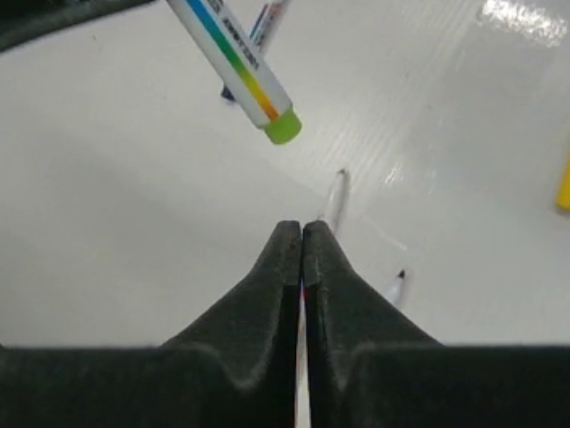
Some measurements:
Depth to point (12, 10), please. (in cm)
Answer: 13.3
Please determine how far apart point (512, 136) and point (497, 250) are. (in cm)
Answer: 5.8
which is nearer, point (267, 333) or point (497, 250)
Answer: point (267, 333)
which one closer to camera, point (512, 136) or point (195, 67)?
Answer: point (512, 136)
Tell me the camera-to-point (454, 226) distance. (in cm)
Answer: 32.9
